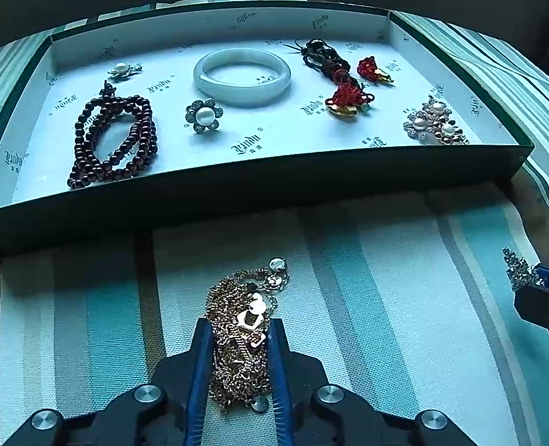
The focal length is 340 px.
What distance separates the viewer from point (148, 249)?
0.143 m

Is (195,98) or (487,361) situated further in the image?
(195,98)

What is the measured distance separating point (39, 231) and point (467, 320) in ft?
0.664

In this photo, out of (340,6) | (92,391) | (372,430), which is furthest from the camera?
(340,6)

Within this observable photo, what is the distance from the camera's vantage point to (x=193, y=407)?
2.80 inches

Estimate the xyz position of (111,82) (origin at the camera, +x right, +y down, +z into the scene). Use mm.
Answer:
(-121, -111, 222)

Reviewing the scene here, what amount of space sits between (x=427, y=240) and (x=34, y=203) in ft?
0.601

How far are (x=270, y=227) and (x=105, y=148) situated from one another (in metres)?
0.109

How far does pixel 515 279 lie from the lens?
0.128 metres

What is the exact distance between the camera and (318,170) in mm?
145

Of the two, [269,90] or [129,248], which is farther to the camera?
[269,90]

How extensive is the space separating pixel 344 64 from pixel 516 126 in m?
0.140

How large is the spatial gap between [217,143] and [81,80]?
14.8 cm

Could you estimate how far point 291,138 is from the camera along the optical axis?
0.639 ft

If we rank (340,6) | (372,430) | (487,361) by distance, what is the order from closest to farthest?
1. (372,430)
2. (487,361)
3. (340,6)

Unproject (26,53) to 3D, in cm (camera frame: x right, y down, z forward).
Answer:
(-30.9, -22.9, 30.6)

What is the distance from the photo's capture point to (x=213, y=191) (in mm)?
138

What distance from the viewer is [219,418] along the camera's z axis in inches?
4.16

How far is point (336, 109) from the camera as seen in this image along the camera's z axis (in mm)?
210

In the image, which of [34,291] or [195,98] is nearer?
[34,291]

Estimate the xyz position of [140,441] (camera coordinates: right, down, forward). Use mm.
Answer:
(-28, 46, 56)

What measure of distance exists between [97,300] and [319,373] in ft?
0.318

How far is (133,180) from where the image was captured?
0.120 metres
